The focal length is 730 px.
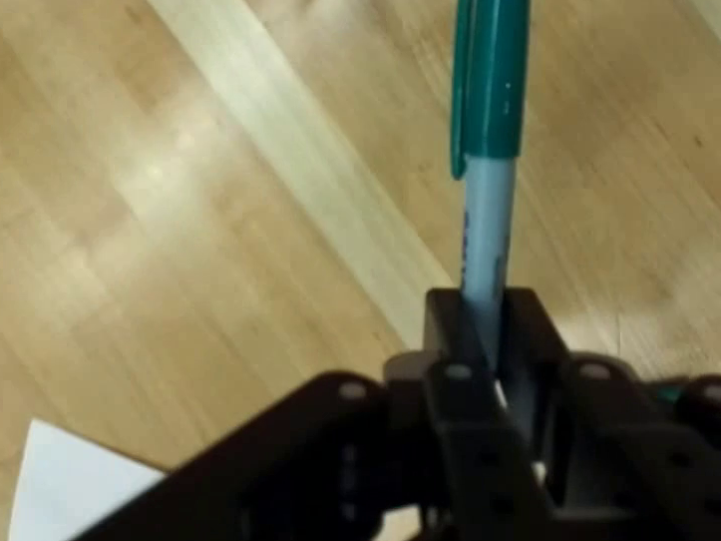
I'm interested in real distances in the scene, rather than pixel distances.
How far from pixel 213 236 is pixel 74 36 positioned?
0.09m

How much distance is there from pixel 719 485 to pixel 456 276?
0.16 metres

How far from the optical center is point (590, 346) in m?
0.24

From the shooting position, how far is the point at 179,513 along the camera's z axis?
91mm

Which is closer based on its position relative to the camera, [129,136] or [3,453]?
[129,136]

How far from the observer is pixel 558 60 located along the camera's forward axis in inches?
9.02

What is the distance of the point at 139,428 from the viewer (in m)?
0.29

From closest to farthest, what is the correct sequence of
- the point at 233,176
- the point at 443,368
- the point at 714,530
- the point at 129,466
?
the point at 714,530
the point at 443,368
the point at 233,176
the point at 129,466

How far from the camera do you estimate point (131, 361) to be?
283 millimetres

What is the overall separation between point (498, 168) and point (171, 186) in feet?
0.48

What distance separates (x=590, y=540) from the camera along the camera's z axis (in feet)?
0.29

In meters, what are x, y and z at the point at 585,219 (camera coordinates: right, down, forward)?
(0.072, -0.017, 0.236)

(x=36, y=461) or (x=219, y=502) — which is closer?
(x=219, y=502)

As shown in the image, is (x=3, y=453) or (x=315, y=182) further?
(x=3, y=453)

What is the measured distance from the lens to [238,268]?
0.873 feet

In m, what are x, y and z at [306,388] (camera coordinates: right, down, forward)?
(-0.009, 0.019, 0.121)

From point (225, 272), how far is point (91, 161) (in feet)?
0.22

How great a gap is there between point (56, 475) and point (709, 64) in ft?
0.92

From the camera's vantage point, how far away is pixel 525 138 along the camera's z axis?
236 millimetres

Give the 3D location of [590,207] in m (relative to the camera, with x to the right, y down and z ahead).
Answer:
(0.074, -0.020, 0.235)

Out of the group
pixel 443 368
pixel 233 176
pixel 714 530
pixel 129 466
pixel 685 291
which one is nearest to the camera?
pixel 714 530

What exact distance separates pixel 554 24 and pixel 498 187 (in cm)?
9.6

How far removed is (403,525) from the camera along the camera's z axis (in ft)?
0.87
